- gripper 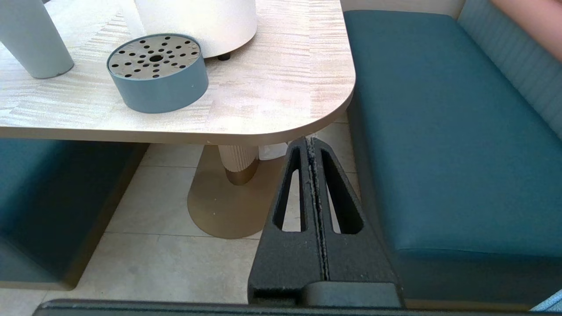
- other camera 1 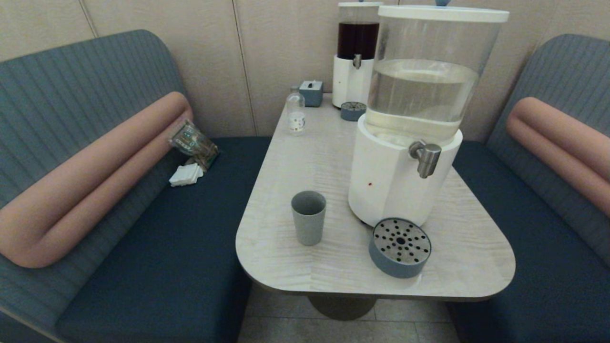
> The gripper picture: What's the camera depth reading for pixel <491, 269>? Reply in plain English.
About 0.600 metres from the camera.
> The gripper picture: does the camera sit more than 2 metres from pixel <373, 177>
No.
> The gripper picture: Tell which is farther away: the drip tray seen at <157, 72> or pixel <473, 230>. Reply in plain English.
It would be pixel <473, 230>.
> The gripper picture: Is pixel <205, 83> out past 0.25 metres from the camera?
Yes.
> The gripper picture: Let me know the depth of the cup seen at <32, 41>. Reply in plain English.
Roughly 0.388 metres.
